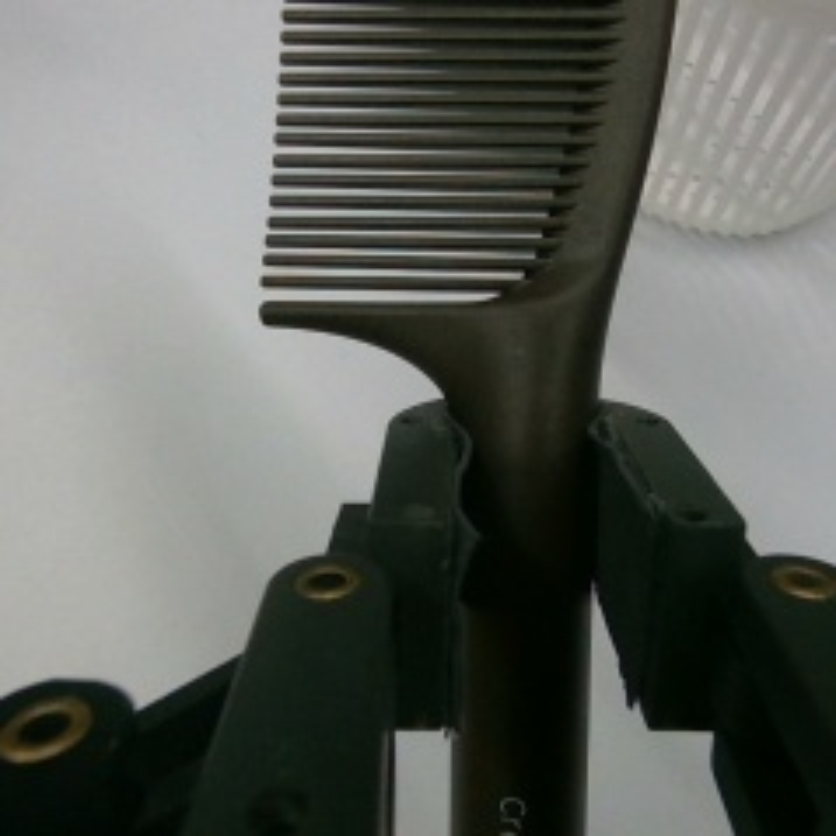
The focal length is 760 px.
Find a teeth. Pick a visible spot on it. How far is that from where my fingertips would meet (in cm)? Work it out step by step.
Where the fingertips would meet: pixel (520, 463), depth: about 11.2 cm
Teeth: pixel (442, 96), depth: about 9.2 cm
Ahead = object depth - fingertip depth = 9.2 - 11.2 = -2.0 cm
Right of the fingertips: about -1.1 cm
Down from the fingertips: about -4.6 cm
Total distance = sqrt(ahead^2 + right^2 + down^2) = sqrt((-2.0)^2 + (-1.1)^2 + (-4.6)^2) = 5.1 cm
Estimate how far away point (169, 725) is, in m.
0.06
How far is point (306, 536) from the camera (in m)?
0.21
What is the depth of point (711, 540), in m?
0.07
